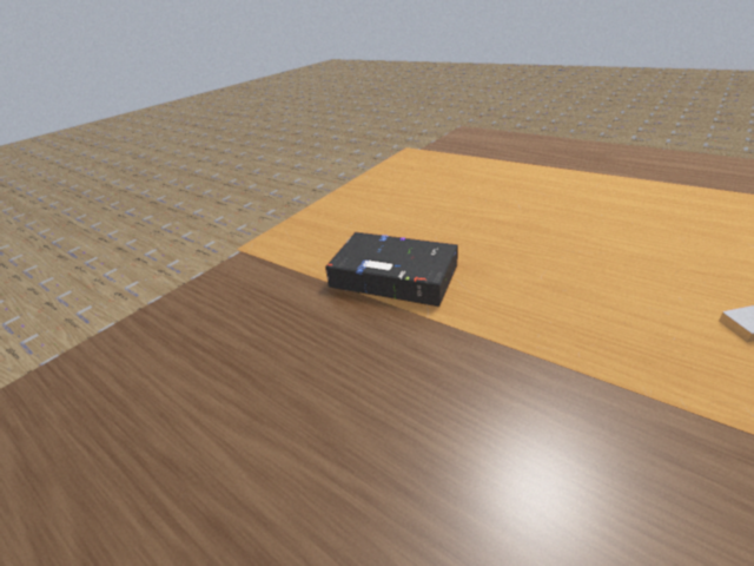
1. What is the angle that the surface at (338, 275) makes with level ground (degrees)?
89
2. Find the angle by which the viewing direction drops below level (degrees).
35
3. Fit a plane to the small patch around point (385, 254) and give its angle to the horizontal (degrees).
0
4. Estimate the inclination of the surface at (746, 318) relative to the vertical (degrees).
89
